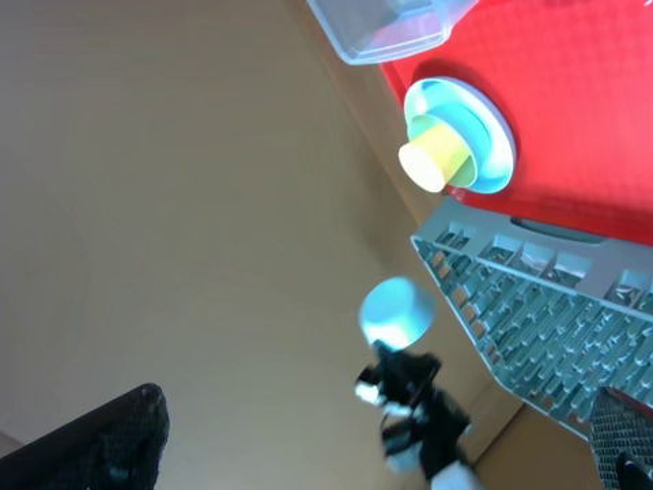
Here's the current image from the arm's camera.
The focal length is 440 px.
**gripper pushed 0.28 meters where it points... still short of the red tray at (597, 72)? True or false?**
True

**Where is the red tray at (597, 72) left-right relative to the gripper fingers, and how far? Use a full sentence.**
The left/right displacement of the red tray at (597, 72) relative to the tool tip is 0.20 meters to the right.

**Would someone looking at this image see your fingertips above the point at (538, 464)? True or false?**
True.

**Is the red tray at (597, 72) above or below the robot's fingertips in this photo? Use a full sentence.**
In the photo, the red tray at (597, 72) is above the robot's fingertips.

